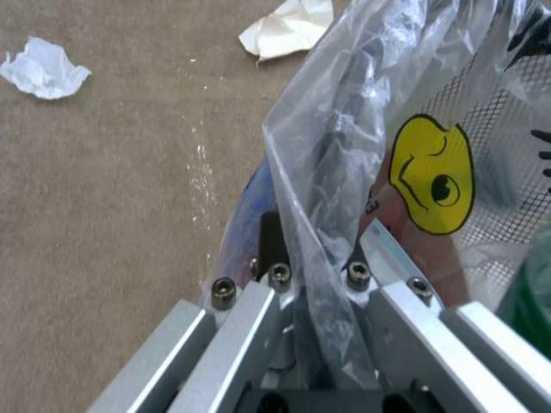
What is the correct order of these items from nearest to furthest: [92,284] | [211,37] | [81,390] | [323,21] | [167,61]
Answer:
[81,390] → [92,284] → [167,61] → [211,37] → [323,21]

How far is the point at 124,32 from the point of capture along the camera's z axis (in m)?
0.538

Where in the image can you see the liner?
(345, 144)

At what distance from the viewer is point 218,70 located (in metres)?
0.576

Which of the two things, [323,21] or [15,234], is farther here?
[323,21]

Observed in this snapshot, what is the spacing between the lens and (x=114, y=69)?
505 millimetres

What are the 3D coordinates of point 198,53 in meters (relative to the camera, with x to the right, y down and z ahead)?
(-0.155, -0.233, 0.575)

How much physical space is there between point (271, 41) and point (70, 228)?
1.498 ft

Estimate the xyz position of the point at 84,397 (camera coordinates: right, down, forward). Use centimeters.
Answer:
(-23.3, 17.9, 34.3)

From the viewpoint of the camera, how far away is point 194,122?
1.700 feet

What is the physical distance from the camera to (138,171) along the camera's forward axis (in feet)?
1.496

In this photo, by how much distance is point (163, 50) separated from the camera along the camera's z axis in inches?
21.73

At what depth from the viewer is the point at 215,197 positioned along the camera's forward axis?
48.2 centimetres

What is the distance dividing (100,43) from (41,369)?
1.359 ft

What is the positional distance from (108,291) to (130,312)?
0.125 feet

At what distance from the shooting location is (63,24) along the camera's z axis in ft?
1.653

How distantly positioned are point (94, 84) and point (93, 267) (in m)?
0.248

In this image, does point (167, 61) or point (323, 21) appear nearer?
point (167, 61)
